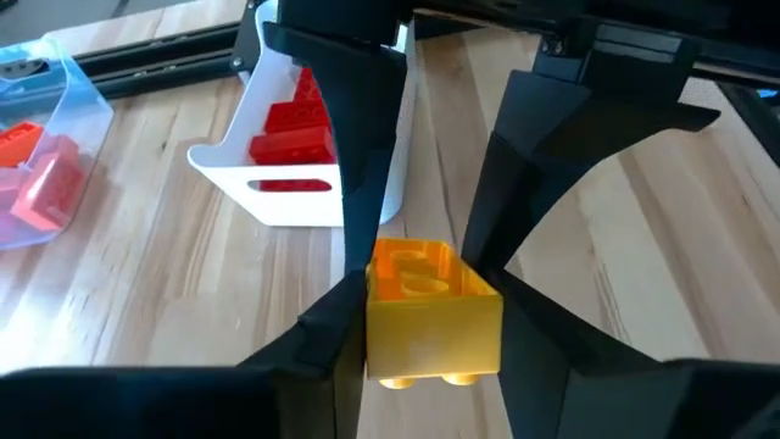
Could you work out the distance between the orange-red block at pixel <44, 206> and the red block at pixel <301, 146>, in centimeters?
~24.2 centimeters
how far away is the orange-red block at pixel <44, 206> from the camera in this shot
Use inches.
~13.5 inches
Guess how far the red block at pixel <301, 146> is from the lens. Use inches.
~12.0 inches
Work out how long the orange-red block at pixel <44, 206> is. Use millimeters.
~86 millimeters
